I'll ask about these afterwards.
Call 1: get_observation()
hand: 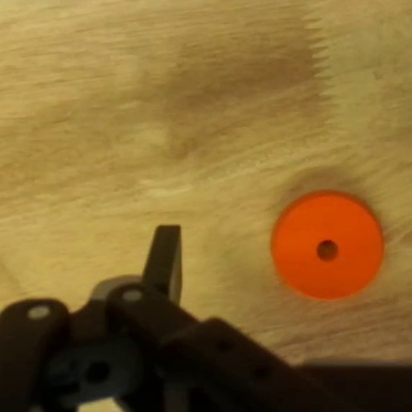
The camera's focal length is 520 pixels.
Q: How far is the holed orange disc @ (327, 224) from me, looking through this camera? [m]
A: 0.174 m
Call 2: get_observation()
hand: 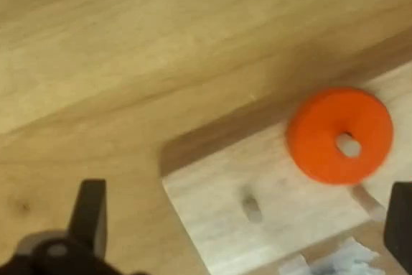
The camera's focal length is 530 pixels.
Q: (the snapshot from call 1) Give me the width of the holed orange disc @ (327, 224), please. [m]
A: 0.037 m
